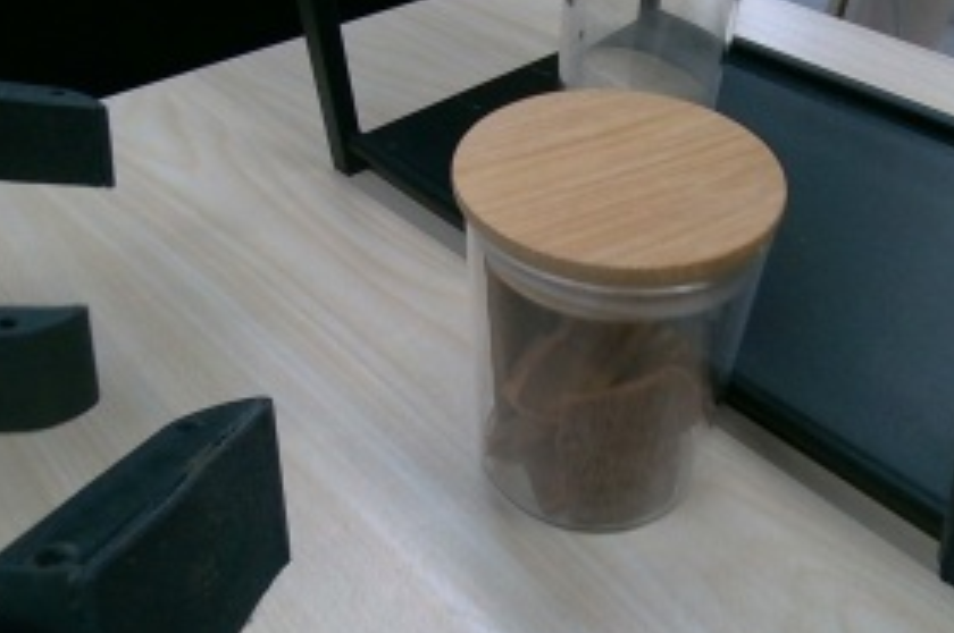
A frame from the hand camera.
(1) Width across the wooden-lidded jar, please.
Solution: 6.0 centimetres
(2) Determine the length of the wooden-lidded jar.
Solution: 10.2 centimetres
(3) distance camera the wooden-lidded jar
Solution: 14.3 centimetres
